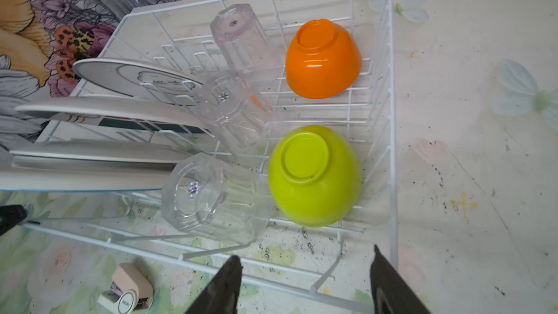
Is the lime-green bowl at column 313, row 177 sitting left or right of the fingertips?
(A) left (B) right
B
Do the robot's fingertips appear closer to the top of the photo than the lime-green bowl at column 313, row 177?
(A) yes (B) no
B
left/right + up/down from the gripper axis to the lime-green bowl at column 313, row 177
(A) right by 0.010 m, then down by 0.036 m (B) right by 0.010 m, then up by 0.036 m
A
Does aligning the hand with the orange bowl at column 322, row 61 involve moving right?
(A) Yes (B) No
A
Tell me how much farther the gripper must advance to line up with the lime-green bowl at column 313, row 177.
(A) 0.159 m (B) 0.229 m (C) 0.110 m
C
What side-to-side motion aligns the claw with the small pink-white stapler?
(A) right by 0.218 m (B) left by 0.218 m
B
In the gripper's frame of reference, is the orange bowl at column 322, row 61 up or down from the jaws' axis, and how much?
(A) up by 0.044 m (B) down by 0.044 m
A
